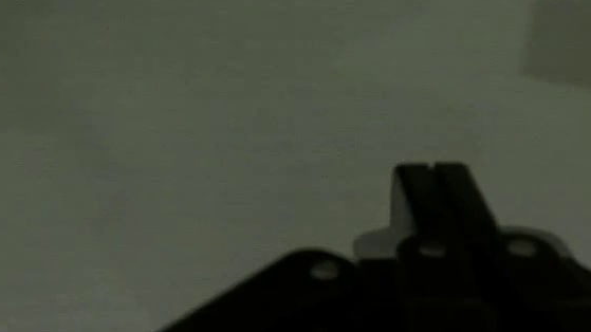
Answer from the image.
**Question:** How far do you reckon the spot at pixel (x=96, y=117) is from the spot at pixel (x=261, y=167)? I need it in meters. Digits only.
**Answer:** 0.103

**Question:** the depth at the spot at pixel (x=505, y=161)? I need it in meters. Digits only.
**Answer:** 0.292

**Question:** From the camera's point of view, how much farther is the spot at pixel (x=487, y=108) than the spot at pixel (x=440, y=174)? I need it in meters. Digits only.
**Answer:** 0.134

